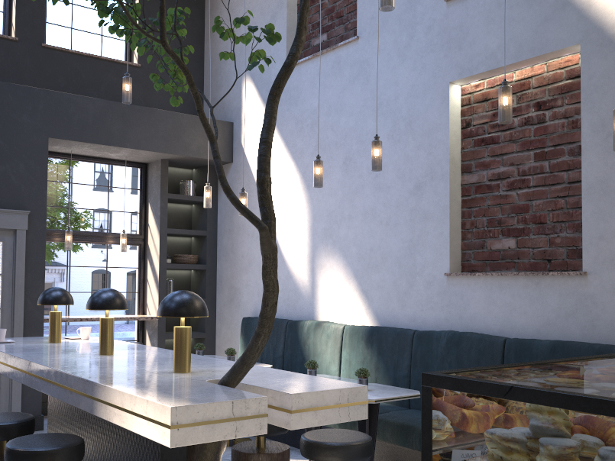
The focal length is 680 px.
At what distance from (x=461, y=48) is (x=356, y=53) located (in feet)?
4.28

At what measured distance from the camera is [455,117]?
5.76 m

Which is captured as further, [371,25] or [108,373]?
[371,25]

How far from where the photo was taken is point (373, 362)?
596 centimetres

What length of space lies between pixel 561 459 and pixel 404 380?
175 inches

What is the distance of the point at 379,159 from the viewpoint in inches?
195

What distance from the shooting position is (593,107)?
15.5 feet

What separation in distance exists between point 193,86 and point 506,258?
335cm

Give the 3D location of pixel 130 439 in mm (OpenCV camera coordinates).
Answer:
(-980, 1156, 3675)

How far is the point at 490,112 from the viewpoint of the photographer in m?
5.57

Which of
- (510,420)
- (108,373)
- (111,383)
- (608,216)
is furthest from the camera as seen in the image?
(608,216)

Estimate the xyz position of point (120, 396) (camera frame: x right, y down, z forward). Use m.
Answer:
(-0.79, 0.70, 2.80)

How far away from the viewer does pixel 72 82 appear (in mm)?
7904

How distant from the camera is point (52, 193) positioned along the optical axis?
768 cm

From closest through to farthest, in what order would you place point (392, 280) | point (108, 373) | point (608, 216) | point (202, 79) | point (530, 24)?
point (108, 373), point (608, 216), point (530, 24), point (392, 280), point (202, 79)

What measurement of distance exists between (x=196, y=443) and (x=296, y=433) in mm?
3854

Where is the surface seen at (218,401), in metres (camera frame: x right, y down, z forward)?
(-0.34, 0.66, 2.58)

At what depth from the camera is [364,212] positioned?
6.44 m

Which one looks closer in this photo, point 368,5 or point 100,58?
point 368,5

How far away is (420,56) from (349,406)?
3.88m

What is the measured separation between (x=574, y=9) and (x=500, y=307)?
7.22 feet

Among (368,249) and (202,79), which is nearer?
(368,249)

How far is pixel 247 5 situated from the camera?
8.28 m
